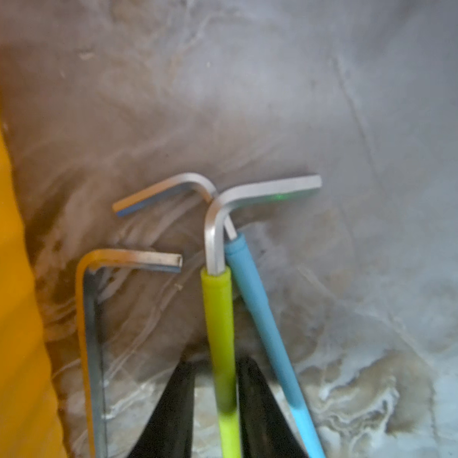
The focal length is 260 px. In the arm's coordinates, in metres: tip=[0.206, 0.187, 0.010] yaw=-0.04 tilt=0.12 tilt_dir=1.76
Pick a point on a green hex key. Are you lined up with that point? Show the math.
Green hex key: pixel (220, 317)
Where the gripper would land: (220, 374)
Error right in the picture ≈ 0.000 m
Error up in the picture ≈ 0.031 m
Picture right, in the arm's axes = (cos(yaw), sin(yaw)) = (cos(-0.04), sin(-0.04)) = (0.999, -0.040)
Picture up, in the arm's axes = (-sin(yaw), cos(yaw)) = (0.040, 0.999)
Move = error right × picture right + error up × picture up = 0.000 × (0.999, -0.040) + 0.031 × (0.040, 0.999) = (0.001, 0.031) m
Goal = tip + move = (0.206, 0.187) + (0.001, 0.031) = (0.207, 0.218) m
Distance to move = √(0.001² + 0.031²) = 0.031 m
Lined up (within 0.02 m)? 0.031 ≥ 0.02, so no
